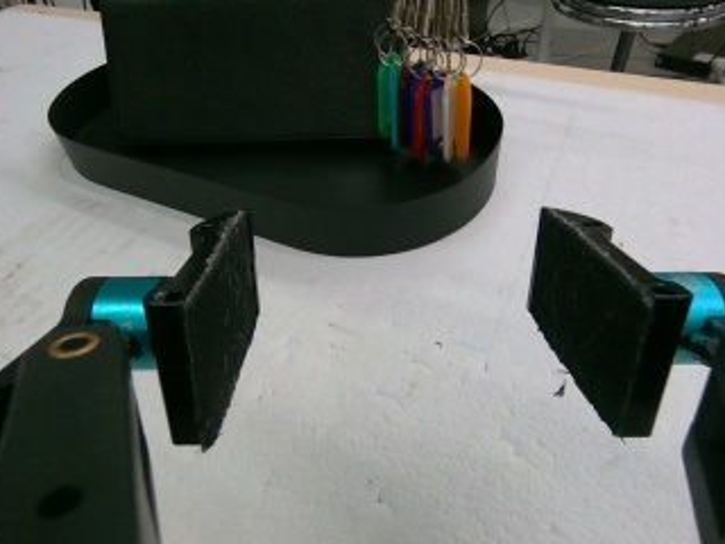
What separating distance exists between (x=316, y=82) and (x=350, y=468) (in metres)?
0.221

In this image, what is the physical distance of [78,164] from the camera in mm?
294

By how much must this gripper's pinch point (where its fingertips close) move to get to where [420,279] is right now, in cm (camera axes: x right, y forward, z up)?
(1.9, 11.2, 0.3)

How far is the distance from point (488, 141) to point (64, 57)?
16.49 inches

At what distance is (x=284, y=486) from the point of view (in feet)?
0.530

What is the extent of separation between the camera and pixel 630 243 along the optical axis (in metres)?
0.234

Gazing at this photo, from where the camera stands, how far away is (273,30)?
28.8 cm

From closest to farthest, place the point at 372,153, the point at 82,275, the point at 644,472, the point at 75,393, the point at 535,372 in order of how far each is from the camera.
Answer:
the point at 75,393
the point at 644,472
the point at 535,372
the point at 82,275
the point at 372,153

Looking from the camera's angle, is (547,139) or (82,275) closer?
(82,275)

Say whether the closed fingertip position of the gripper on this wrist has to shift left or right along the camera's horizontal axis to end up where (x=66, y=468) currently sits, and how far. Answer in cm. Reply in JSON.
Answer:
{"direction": "left", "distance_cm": 3.8}

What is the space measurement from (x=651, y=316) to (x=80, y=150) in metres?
0.303

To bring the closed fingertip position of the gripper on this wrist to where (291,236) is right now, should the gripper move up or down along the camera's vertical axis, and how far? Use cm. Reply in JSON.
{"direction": "up", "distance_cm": 2.4}

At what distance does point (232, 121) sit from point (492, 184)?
0.163 metres

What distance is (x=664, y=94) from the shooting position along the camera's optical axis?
36.5cm

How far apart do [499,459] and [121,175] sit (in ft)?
0.806

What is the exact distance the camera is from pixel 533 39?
1920 mm

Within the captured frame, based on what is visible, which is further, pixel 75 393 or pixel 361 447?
pixel 361 447

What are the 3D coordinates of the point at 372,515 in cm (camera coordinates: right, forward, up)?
(0.3, 15.4, -7.6)

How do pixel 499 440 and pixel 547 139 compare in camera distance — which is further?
pixel 547 139

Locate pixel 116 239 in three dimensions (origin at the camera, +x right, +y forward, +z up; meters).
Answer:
(-0.131, 0.259, 0.017)

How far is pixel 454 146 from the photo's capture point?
267 mm

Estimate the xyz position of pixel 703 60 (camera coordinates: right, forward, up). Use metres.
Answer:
(1.172, 1.696, 0.729)

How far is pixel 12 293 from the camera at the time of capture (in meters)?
0.235

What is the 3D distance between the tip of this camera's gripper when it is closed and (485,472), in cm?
8.3

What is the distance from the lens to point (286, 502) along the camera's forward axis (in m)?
0.158

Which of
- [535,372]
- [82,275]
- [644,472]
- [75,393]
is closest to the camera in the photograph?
[75,393]

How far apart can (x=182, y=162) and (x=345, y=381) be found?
0.199m
